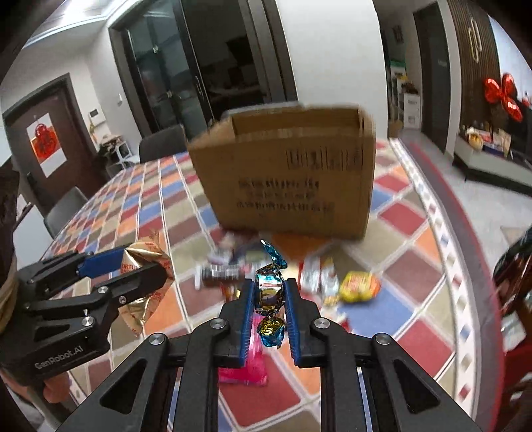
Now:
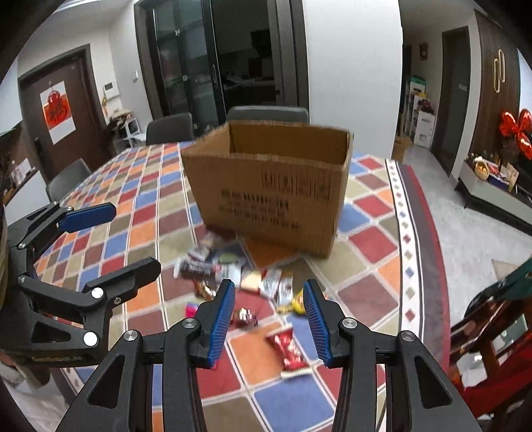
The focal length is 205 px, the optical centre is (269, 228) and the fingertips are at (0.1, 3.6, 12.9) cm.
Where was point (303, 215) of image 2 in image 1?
[336, 192]
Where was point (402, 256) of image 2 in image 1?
[433, 225]
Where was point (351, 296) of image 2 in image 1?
[397, 274]
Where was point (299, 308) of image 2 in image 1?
[348, 296]
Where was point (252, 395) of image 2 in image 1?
[316, 406]
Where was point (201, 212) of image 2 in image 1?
[216, 212]
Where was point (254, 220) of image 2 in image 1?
[279, 209]
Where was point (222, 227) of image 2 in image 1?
[241, 226]
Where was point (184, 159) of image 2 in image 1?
[193, 153]
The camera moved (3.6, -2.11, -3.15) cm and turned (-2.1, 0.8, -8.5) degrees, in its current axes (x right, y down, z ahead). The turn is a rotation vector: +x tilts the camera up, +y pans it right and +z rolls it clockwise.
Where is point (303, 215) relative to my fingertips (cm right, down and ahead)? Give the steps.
In image 1: (336, 192)
Lens distortion: too large to triangulate
Depth ≈ 25.5 cm
Right of the camera = (x - centre x) × depth / focal length = (303 - 269) × 25.5 / 205 = 4.2 cm
Down from the camera = (y - centre y) × depth / focal length = (215 - 228) × 25.5 / 205 = -1.6 cm
From the fingertips = (right, down, depth) - fingertips = (4.2, -1.6, 25.5) - (0.1, 3.6, 12.9) = (4.1, -5.2, 12.6) cm
Between the fingers? no
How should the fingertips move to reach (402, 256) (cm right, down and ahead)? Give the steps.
In image 1: (433, 225)
Lens distortion: too large to triangulate
Depth ≈ 28.2 cm
Right of the camera ≈ 21.8 cm
Down from the camera ≈ 4.5 cm
From the fingertips = (right, down, depth) - fingertips = (21.8, 4.5, 28.2) - (0.1, 3.6, 12.9) = (21.7, 0.9, 15.3) cm
Between the fingers? no
